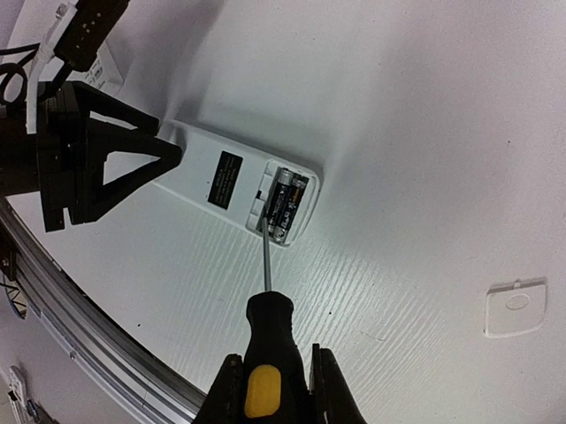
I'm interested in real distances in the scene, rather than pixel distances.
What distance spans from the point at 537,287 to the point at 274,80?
0.237m

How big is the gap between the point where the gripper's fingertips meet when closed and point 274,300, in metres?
0.024

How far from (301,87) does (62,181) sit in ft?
0.531

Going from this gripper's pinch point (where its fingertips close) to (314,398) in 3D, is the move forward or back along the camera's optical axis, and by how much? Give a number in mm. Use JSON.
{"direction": "back", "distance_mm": 24}

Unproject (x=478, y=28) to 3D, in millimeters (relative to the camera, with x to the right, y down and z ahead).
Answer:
(137, -126, 149)

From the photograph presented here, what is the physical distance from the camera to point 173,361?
0.265m

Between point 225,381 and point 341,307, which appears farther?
point 341,307

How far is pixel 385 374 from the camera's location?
0.645 feet

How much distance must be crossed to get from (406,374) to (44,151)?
0.273 meters

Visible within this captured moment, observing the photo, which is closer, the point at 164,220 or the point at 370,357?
the point at 370,357

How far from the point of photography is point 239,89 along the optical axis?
0.211m

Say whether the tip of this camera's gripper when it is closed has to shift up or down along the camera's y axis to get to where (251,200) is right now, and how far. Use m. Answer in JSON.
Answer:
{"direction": "up", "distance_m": 0.060}

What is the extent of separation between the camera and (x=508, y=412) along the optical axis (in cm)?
16.2

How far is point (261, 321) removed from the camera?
97 mm

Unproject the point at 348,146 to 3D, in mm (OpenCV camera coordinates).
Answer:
(46, -43, 190)

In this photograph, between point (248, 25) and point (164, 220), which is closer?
point (248, 25)

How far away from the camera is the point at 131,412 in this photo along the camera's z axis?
28.6cm

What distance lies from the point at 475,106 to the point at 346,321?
17.1cm

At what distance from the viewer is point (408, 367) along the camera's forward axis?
0.190 m

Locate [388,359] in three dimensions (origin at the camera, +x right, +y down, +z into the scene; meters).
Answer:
(0.082, 0.107, 0.195)

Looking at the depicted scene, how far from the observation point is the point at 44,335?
1.132ft

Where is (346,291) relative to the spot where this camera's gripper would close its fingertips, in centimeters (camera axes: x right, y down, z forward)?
(4.8, 0.2, 10.7)

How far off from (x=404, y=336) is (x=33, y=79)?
279 mm

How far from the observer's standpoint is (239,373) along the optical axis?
0.077 meters

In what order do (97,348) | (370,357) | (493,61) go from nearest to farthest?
(493,61)
(370,357)
(97,348)

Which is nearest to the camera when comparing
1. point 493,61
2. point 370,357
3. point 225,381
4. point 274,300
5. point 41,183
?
point 225,381

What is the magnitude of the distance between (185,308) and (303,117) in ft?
0.608
